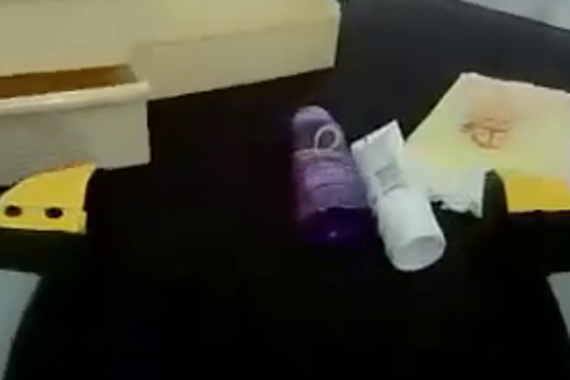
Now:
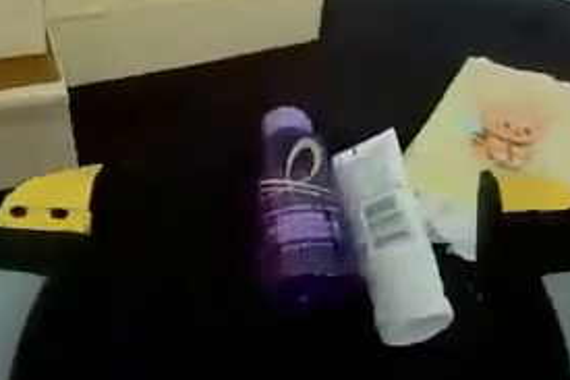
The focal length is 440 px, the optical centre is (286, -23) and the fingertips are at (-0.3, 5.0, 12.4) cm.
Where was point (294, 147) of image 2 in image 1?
[319, 129]
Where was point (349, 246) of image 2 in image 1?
[363, 193]
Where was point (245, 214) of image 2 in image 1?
[284, 177]
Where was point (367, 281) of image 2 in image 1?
[378, 215]
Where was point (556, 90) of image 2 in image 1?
[536, 94]
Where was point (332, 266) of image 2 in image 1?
[351, 200]
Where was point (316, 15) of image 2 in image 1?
[332, 46]
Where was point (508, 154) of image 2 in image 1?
[490, 137]
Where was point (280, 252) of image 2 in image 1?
[312, 194]
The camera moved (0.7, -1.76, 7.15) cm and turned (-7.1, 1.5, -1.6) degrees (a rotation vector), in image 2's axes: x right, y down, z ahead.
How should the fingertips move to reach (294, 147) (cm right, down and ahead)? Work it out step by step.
In image 1: (319, 129)
Lens distortion: small
With the camera's turn undone = (319, 129) rotated by (7.1, -1.5, 1.6) degrees = (303, 71)
Parallax in y = 71 − 147 = -76 px
Pixels from centre = 71 − (-23) = 94 px
Depth = (focal length × move down − pixels from centre × move ahead) ÷ parallax = (440 × (-1.76) − 94 × 7.15) ÷ (-76) = (-774.4 − 672.1) ÷ (-76) = -1446.5 ÷ (-76) = 19.0 cm
Right of the camera ≈ 0.3 cm
Down from the camera ≈ 7.8 cm
From the fingertips = (right, down, depth) − fingertips = (0.3, 7.8, 19.0) − (-0.3, 5.0, 12.4) = (0.6, 2.8, 6.6) cm
Is that point where the fingertips would close? no
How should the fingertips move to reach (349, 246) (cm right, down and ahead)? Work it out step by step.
In image 1: (363, 193)
Lens distortion: too large to triangulate
Estimated depth ≈ 14.3 cm
Right of the camera ≈ 2.4 cm
Down from the camera ≈ 10.2 cm
From the fingertips = (right, down, depth) − fingertips = (2.4, 10.2, 14.3) − (-0.3, 5.0, 12.4) = (2.7, 5.2, 1.9) cm
Is that point where the fingertips would close? no
